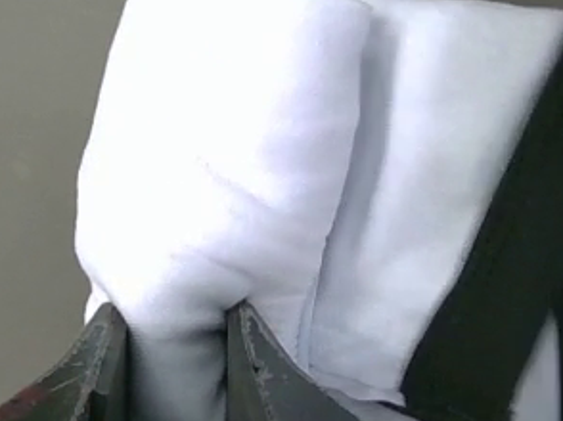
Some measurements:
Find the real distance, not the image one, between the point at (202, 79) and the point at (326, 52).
about 2.2 cm
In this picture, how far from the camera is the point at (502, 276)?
about 14.1 cm
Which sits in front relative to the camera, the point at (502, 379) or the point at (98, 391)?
the point at (98, 391)
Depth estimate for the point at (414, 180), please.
about 14.0 cm
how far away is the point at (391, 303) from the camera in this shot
about 14.2 cm
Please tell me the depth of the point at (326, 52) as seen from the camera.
about 13.1 cm
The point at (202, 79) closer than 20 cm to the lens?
yes
